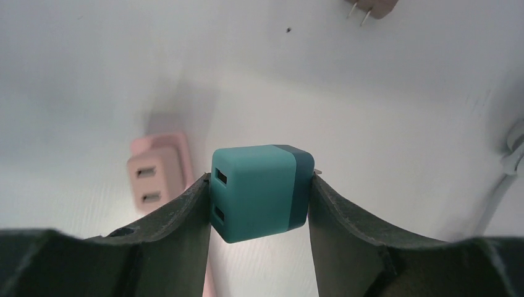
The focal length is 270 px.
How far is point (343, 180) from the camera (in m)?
0.257
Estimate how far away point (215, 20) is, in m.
0.232
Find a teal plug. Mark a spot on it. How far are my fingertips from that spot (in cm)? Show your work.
Where the fingertips would meet: at (261, 179), depth ≈ 14.9 cm
Teal plug: at (261, 174), depth ≈ 11.6 cm
Ahead = object depth - fingertip depth = 11.6 - 14.9 = -3.3 cm
Right of the fingertips ≈ 0.0 cm
Down from the fingertips ≈ -0.6 cm
Straight-line distance = sqrt(ahead^2 + right^2 + down^2) = sqrt((-3.3)^2 + 0.0^2 + (-0.6)^2) = 3.4 cm
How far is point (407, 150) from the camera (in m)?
0.251
